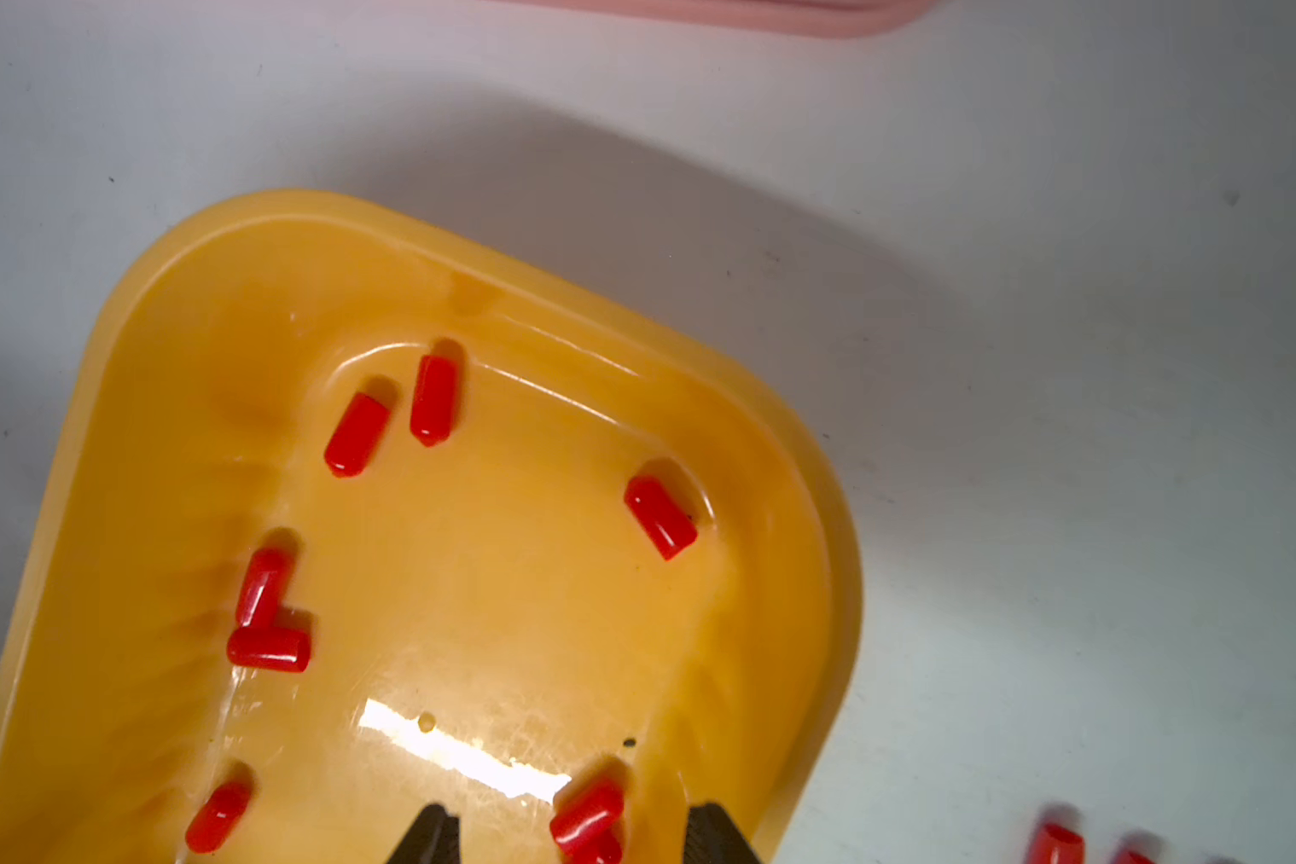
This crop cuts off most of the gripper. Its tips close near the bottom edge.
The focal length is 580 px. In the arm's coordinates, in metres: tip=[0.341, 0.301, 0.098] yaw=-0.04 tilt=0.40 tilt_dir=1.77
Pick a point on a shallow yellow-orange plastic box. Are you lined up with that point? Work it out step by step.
Shallow yellow-orange plastic box: at (520, 651)
Spot straight below the gripper: (592, 660)
Error right in the picture ≈ -0.023 m
Error up in the picture ≈ 0.002 m
Picture right, in the arm's axes = (cos(yaw), sin(yaw)) = (cos(-0.04), sin(-0.04)) = (0.999, -0.040)
Picture up, in the arm's axes = (-sin(yaw), cos(yaw)) = (0.040, 0.999)
Move = error right × picture right + error up × picture up = -0.023 × (0.999, -0.040) + 0.002 × (0.040, 0.999) = (-0.023, 0.003) m
Target = tip + move = (0.341, 0.301) + (-0.023, 0.003) = (0.318, 0.304) m
Length of the move = √((-0.023)² + 0.003²) = 0.023 m
Lined up (within 0.02 m)? 0.023 ≥ 0.02, so no
